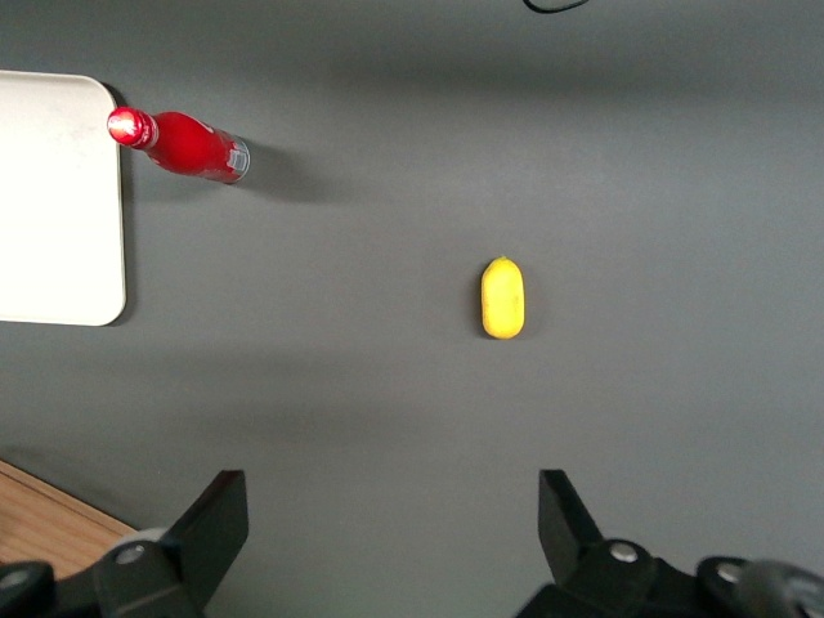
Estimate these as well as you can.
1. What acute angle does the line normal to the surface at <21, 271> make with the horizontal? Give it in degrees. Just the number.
90
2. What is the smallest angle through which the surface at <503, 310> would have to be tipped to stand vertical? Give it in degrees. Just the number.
87
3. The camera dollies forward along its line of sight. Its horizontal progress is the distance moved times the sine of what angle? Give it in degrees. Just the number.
9
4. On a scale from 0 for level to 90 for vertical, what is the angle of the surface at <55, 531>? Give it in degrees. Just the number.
39
